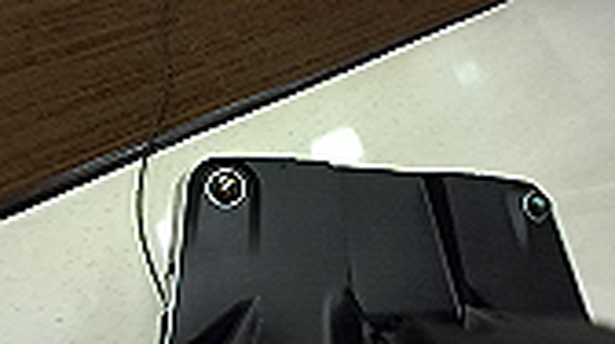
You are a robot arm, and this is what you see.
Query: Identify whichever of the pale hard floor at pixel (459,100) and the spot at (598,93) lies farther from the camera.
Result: The spot at (598,93)
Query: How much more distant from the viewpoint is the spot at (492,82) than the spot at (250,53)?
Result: 24.4cm
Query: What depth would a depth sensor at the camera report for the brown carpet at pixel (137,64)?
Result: 76.2cm
